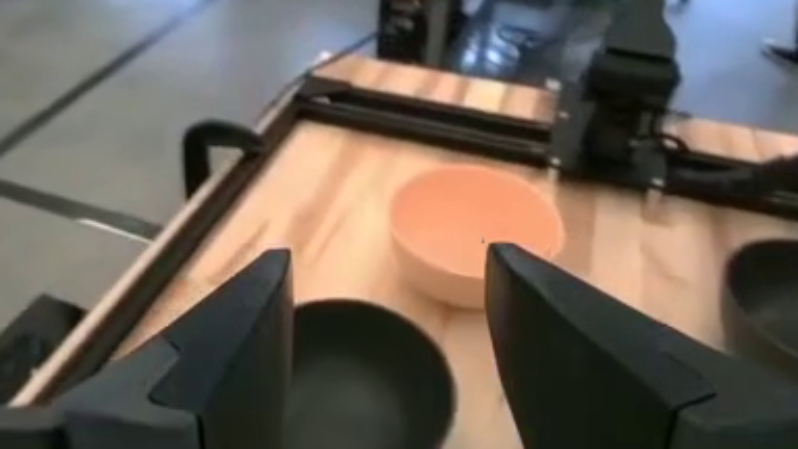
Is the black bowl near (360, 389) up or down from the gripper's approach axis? down
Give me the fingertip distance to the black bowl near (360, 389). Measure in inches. 16.2 in
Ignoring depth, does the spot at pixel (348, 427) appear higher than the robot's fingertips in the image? no
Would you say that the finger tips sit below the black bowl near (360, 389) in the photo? no
